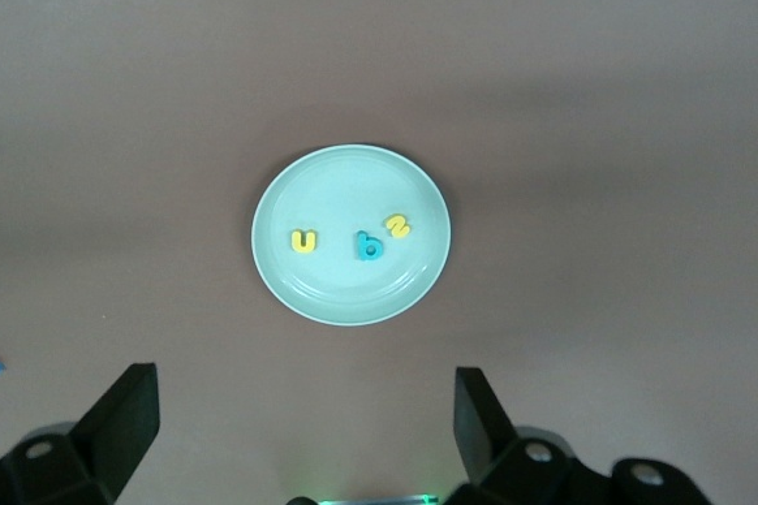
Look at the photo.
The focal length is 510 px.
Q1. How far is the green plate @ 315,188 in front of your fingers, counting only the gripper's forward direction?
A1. 34.4 centimeters

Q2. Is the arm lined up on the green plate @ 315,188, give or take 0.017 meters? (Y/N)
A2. N

